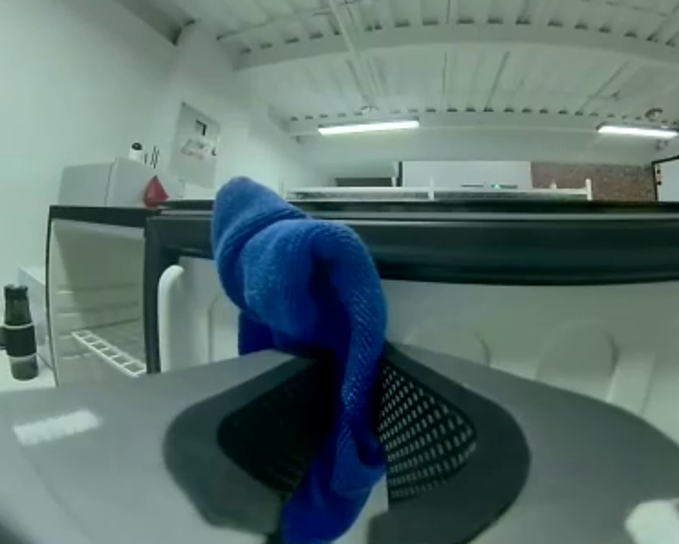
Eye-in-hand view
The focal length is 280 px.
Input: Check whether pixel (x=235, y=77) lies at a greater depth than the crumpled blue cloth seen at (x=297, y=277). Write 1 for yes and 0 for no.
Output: 1
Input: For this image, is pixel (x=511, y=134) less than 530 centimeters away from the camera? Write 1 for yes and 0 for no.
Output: 1
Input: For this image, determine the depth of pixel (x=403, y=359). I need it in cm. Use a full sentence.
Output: The z-distance from the camera to pixel (x=403, y=359) is 9.6 centimeters.
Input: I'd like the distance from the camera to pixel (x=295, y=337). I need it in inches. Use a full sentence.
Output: Pixel (x=295, y=337) appears at a camera distance of 4.1 inches.
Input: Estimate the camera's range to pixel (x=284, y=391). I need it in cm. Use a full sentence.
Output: Seen from the camera, pixel (x=284, y=391) lies at a depth of 8.3 centimeters.
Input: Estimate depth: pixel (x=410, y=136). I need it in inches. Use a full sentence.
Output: Along the camera's viewing axis, pixel (x=410, y=136) is 133.8 inches out.
